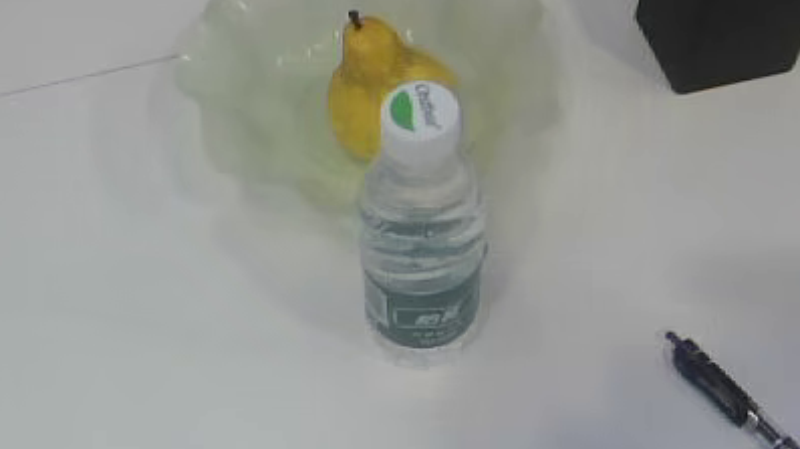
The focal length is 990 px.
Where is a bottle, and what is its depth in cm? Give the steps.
Location: (424, 244)
Endpoints: (361, 222), (484, 222)
Apparent size = 484 − 361 = 123 px
Real size ≈ 5.4 cm
Distance from the camera = focal length × real size ÷ apparent size = 990 × 5.4 ÷ 123 = 43.5 cm
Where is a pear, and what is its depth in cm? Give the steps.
Location: (377, 61)
Endpoints: (338, 139), (406, 44)
Apparent size = √((406 − 338)² + (139 − 44)²) = 117 px
Real size ≈ 6.7 cm
Distance from the camera = focal length × real size ÷ apparent size = 990 × 6.7 ÷ 117 = 56.7 cm
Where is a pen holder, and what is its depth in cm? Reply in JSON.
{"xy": [724, 21], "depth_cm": 55.2}
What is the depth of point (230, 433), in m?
0.518
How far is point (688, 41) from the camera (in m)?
0.571
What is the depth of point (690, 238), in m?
0.549
